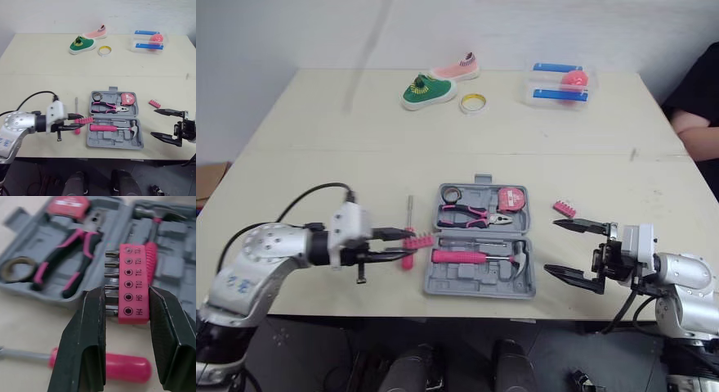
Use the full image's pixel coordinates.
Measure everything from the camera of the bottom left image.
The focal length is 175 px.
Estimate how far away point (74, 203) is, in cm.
25.1
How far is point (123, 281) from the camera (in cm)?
9.5
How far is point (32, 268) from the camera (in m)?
0.20
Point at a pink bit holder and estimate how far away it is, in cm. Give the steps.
Pixel: (134, 285)
Endpoints: (119, 283), (149, 284)
Apparent span = √((149 − 119)² + (284 − 283)²) = 30 px
Real span ≈ 1.6 cm
Depth = focal length × real span / apparent span = 175 × 1.6 / 30 = 9.3 cm
